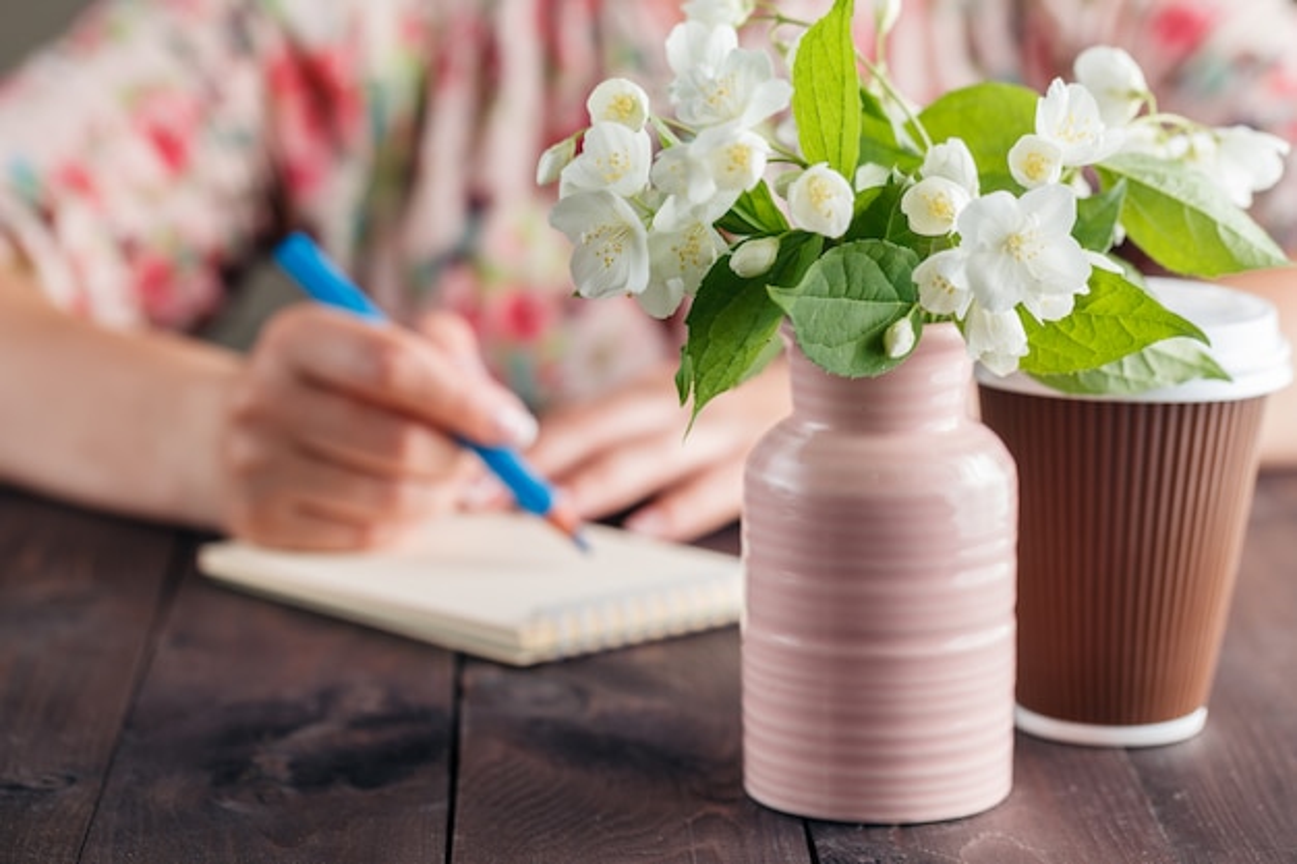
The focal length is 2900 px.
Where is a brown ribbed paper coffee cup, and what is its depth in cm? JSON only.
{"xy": [1130, 537], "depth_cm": 77.7}
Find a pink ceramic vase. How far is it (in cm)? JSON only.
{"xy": [879, 597], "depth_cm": 72.9}
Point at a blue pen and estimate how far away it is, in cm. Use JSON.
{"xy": [363, 307], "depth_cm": 104.4}
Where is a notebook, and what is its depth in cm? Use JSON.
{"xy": [502, 585], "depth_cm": 95.0}
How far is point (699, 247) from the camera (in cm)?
69.7
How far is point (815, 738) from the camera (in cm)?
74.2
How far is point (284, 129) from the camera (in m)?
1.381
